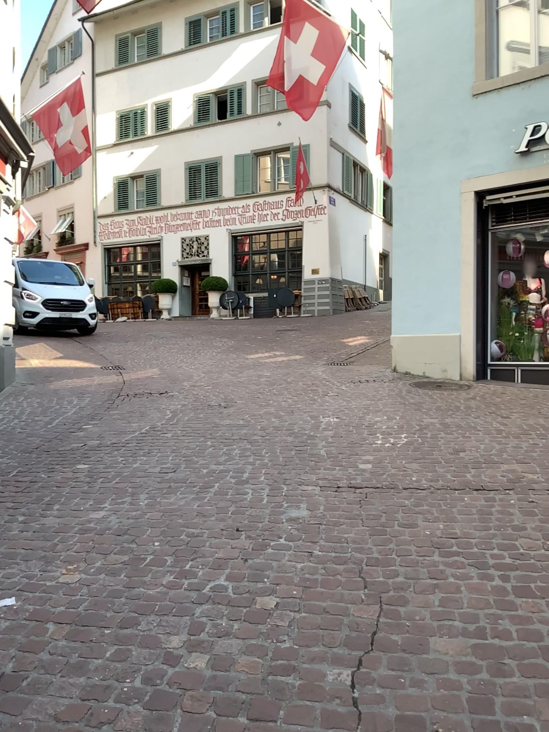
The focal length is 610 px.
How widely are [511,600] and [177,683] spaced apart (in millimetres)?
1344

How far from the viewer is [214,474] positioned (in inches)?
166

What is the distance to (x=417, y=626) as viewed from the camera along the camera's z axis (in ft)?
7.58

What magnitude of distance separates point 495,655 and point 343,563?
837 millimetres

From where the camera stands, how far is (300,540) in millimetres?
3090

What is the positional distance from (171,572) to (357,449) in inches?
85.2

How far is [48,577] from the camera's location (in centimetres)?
281

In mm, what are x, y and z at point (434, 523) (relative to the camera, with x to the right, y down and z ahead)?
(834, 836, 3195)

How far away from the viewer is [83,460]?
4.69 meters

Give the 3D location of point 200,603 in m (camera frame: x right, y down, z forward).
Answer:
(-0.31, 0.99, 2.53)

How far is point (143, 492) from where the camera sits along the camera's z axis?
154 inches

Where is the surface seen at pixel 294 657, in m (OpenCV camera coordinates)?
(0.07, 1.04, 2.15)

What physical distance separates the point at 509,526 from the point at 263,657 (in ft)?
5.18

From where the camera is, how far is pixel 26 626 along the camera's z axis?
2.44m

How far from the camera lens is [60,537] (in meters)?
3.25

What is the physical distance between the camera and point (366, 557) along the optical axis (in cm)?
287
